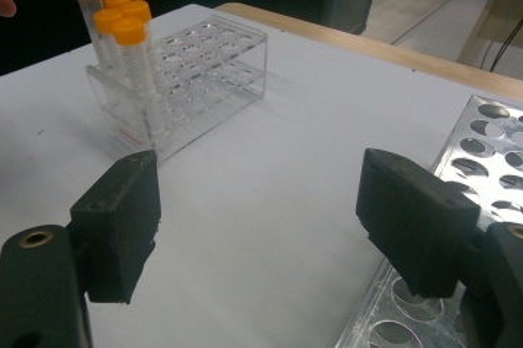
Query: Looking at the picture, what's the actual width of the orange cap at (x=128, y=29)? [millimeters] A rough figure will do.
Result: 20 millimetres
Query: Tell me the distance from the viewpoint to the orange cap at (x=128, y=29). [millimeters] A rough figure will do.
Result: 206 millimetres
